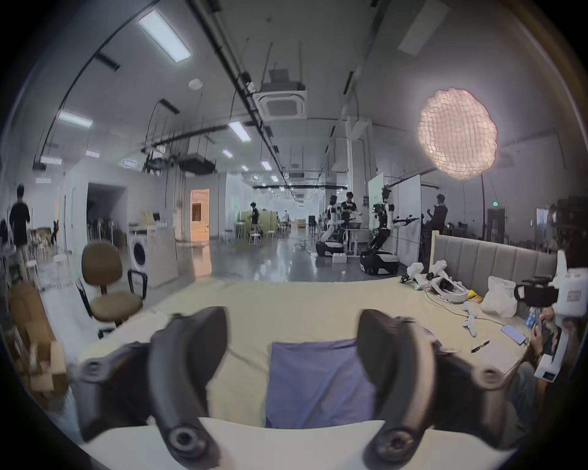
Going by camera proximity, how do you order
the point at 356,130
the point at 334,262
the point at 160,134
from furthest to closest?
the point at 160,134, the point at 356,130, the point at 334,262

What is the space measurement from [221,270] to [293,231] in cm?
449.5

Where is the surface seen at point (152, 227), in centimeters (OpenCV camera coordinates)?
(-194.2, -10.7, 186.3)

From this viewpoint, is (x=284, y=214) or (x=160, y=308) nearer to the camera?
(x=160, y=308)

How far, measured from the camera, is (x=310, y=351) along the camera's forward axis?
1.697 ft

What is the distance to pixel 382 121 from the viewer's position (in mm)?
5501

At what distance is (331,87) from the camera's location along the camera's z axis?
159.62 inches

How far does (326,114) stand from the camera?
5.53 metres

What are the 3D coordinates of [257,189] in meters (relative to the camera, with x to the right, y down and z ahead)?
(-1.644, -2.066, 7.492)

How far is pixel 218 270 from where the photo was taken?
3100mm

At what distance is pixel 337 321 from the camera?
2.330 feet

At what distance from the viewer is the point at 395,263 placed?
266.5cm

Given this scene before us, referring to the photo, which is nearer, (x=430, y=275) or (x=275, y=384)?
(x=275, y=384)

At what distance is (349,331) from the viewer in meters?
0.63

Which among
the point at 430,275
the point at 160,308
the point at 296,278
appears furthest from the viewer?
the point at 296,278

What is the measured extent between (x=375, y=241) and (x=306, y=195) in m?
5.12

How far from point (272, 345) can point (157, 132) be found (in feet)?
29.17

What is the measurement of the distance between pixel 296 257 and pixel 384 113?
6202mm

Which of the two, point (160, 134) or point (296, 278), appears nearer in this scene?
point (296, 278)

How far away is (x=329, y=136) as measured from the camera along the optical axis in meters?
6.94

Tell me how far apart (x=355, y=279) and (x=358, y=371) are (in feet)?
7.69

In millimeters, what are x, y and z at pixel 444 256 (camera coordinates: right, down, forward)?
(1201, 170, 1038)

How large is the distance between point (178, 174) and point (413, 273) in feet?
27.08
